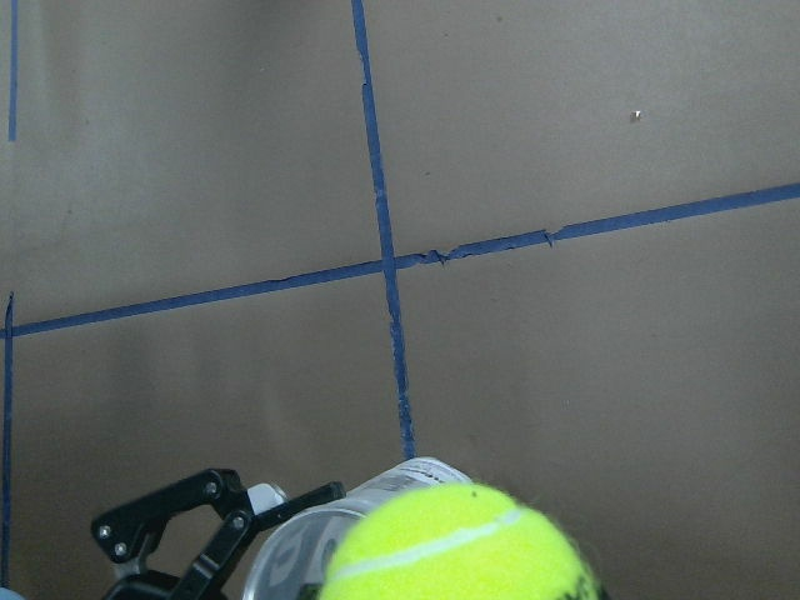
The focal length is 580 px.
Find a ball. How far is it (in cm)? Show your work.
Position in the image: (448, 540)
Endpoints: (343, 541), (569, 541)
Apparent size = 569 - 343 = 226 px
Physical size ≈ 4.6 cm
Depth = focal length * physical size / apparent size = 580 * 4.6 / 226 = 11.8 cm
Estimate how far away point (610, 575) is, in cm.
39.2
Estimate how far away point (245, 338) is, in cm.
49.9
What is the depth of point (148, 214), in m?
0.548
